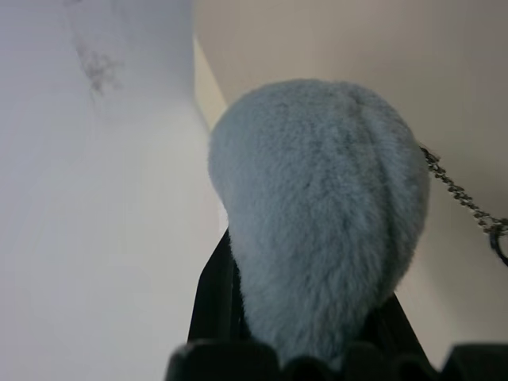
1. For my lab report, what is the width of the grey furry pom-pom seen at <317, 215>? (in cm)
4.3 cm
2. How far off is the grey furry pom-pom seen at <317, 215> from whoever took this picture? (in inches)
2.3 in
